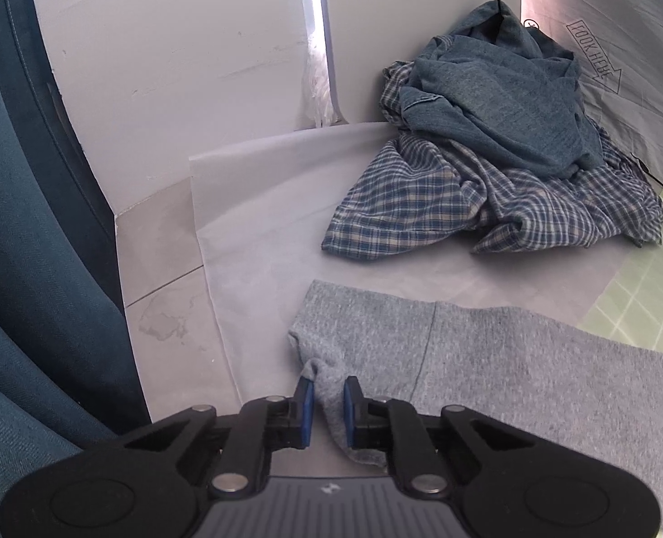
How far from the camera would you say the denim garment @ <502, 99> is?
10.6 inches.

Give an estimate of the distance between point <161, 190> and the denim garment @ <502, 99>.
That's roughly 14.4 inches.

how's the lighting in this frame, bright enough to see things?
yes, bright enough

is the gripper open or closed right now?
It's mostly closed, with grey fabric between the fingers.

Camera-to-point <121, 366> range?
It's about 7.9 inches away.

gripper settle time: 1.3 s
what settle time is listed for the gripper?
1.3 s

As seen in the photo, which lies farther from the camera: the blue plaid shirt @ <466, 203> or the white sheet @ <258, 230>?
Farther: the white sheet

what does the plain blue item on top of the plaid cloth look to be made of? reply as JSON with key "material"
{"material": "denim"}

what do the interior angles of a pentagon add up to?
540 degrees

